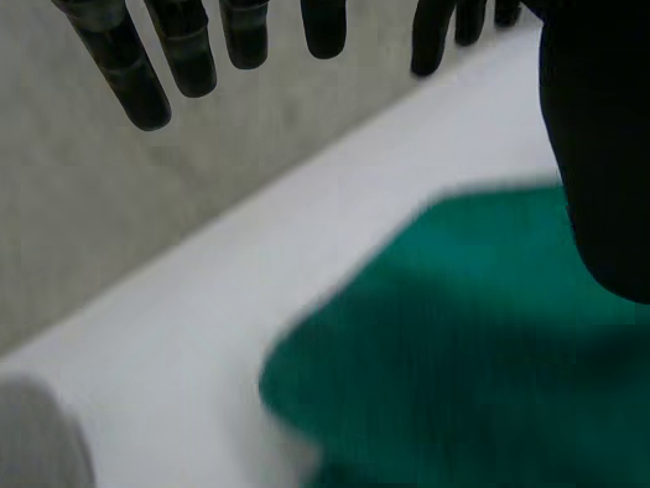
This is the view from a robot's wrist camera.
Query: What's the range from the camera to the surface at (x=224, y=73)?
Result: 651 mm
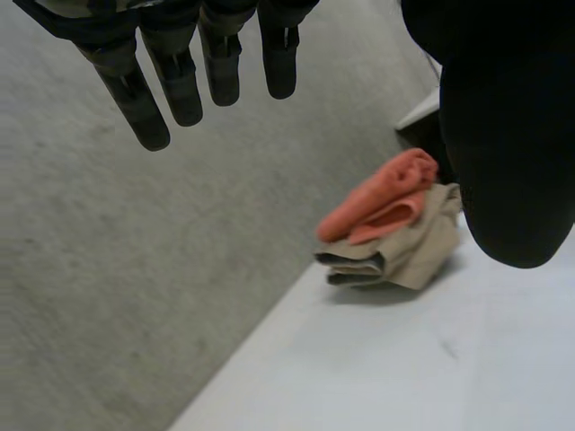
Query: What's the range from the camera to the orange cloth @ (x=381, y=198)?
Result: 584 mm
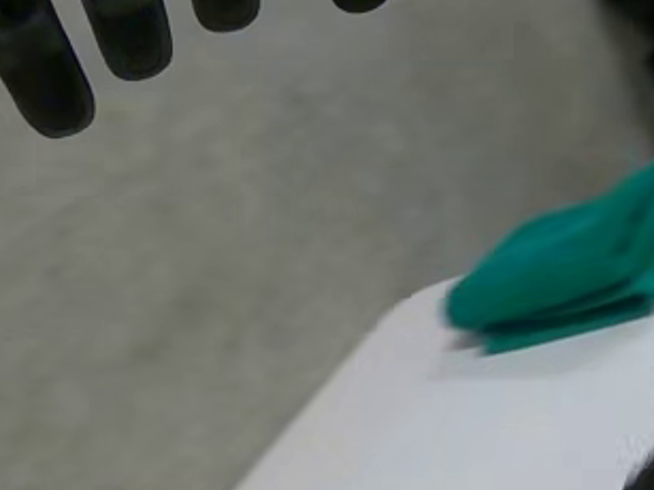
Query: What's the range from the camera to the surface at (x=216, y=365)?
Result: 833 mm
